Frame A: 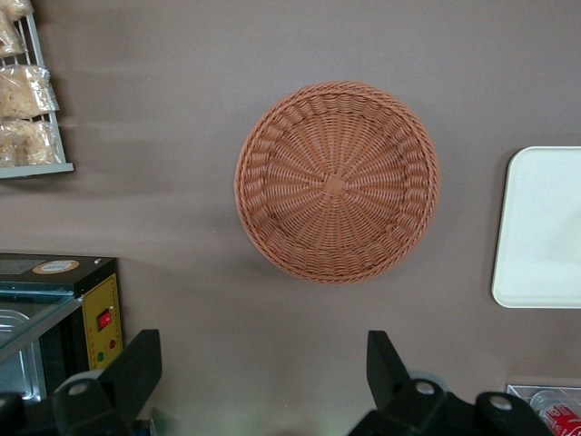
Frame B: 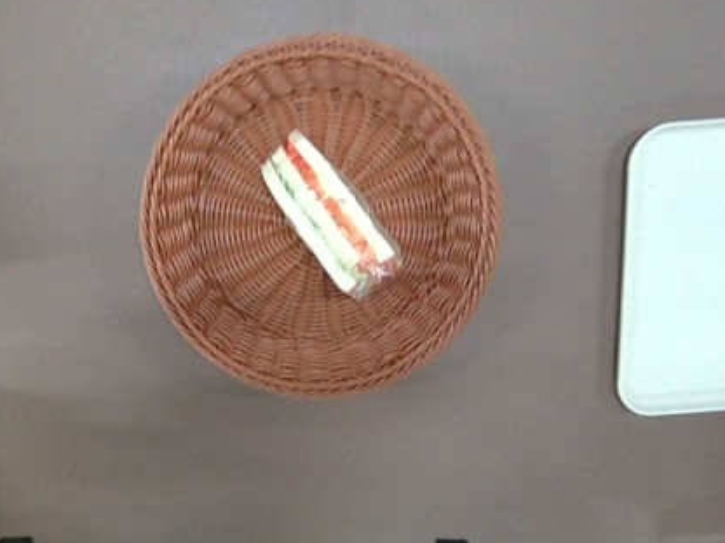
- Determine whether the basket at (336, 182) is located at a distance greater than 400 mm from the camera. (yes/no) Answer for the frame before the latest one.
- Yes
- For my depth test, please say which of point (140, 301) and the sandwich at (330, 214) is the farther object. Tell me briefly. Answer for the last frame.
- Probably point (140, 301).
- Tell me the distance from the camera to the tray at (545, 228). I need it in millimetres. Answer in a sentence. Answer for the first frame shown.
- The depth is 563 mm.
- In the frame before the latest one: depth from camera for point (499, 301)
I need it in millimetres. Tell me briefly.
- Approximately 589 mm.
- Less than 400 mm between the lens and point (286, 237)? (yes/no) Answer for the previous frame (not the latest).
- No
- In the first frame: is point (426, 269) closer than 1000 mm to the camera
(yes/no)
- Yes
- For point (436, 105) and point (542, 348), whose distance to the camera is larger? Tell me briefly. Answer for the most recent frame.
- Point (542, 348).
